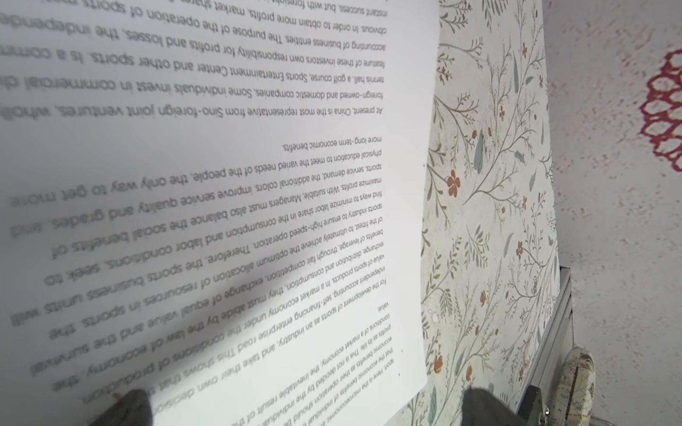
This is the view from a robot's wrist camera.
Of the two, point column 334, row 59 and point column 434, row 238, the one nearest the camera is point column 334, row 59.
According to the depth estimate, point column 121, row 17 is 3 in from the camera.
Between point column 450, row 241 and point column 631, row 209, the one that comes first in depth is point column 450, row 241.
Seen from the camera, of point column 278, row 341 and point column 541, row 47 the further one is point column 541, row 47.
